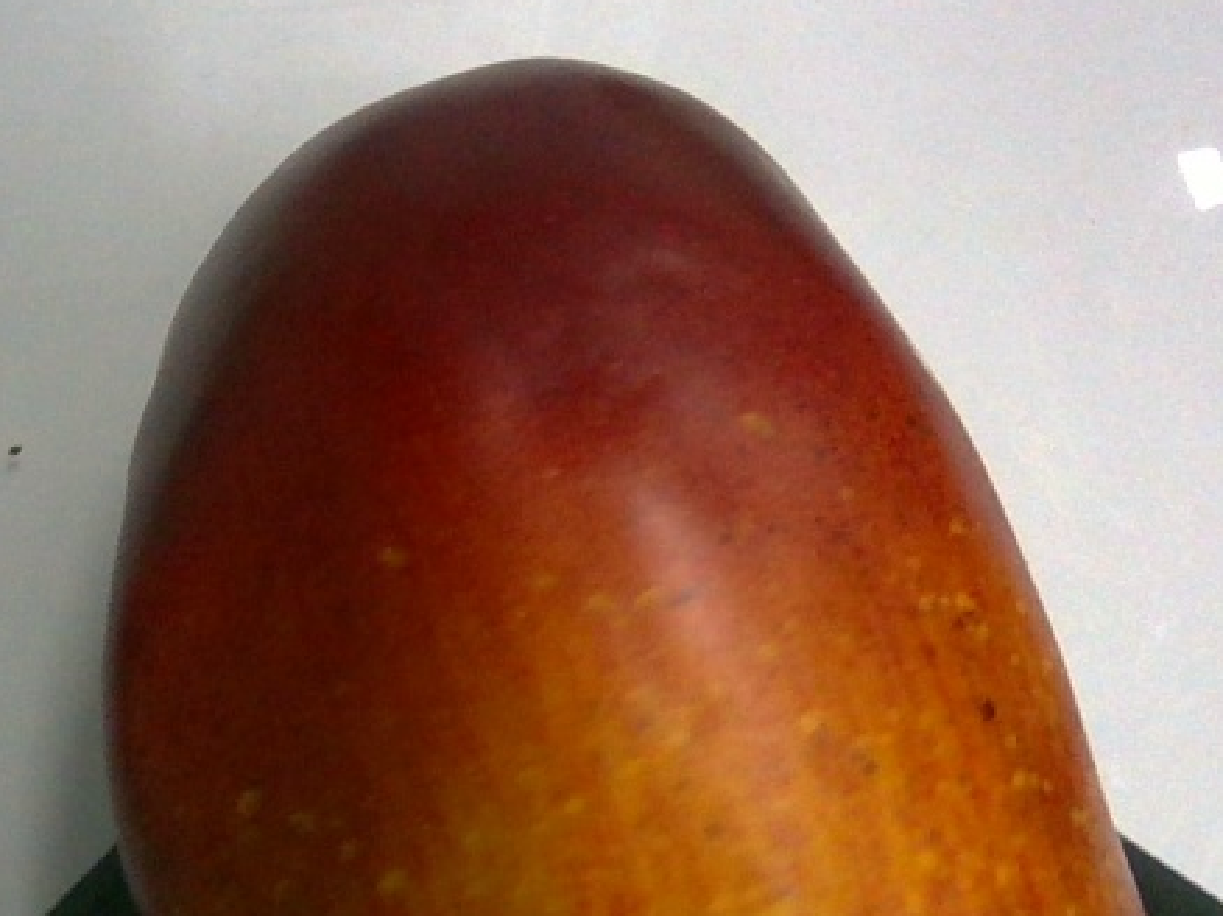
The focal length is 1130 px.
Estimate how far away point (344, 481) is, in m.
0.063
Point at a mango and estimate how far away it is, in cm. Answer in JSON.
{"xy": [626, 671], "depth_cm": 5.8}
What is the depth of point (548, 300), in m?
0.066
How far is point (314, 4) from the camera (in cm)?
13.2
